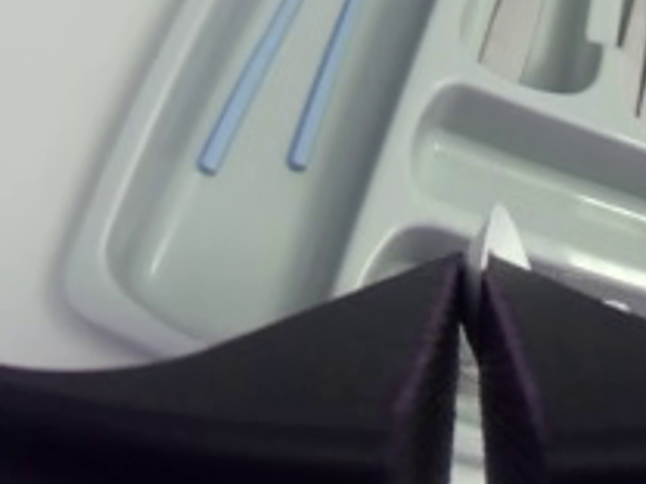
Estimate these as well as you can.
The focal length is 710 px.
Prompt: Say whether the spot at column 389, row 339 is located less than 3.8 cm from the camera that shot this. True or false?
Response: false

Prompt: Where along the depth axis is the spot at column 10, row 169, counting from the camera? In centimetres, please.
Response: It's roughly 25.8 cm from the lens.

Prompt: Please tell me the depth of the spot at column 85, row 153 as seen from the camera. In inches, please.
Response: Around 10.4 in.

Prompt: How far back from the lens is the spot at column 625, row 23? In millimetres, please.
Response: I'd say 291 mm.

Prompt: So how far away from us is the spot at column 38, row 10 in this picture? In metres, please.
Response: 0.279 m.

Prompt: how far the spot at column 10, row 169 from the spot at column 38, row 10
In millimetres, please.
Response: About 73 mm apart.

